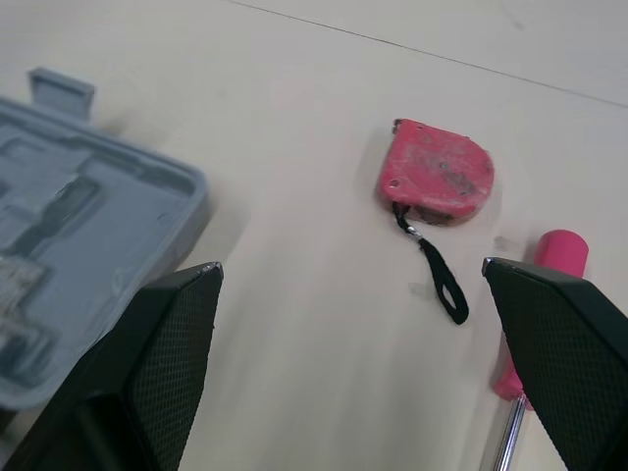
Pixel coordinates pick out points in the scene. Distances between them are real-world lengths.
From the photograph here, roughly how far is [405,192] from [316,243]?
2.07 inches

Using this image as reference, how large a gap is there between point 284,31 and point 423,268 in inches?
8.65

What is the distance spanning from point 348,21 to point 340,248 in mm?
215

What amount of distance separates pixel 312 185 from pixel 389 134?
0.06 meters

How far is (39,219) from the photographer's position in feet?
0.60

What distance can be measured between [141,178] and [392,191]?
0.13 meters

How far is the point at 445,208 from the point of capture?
0.638 ft

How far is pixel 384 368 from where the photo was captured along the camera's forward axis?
0.17 metres

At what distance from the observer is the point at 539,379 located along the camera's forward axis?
0.259ft

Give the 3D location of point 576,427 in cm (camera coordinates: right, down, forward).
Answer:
(4.6, 3.4, 6.8)

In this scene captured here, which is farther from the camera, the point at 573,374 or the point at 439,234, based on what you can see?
the point at 439,234

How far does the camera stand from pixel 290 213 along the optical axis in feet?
0.68

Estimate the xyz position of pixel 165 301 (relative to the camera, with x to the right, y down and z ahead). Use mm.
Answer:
(-28, 12, 71)

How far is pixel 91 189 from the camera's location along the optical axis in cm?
19.6

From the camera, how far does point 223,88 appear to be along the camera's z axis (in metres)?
0.26

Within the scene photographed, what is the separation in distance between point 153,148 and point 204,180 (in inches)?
2.40

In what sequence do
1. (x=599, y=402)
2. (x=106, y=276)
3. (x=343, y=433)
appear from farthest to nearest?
(x=106, y=276) > (x=343, y=433) > (x=599, y=402)

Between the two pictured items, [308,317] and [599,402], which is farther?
[308,317]

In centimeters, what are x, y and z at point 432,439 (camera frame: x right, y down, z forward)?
(4.6, 8.0, 15.2)

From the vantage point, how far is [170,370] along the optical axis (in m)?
0.07

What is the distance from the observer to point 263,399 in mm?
156

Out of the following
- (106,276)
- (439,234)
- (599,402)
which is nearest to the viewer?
(599,402)
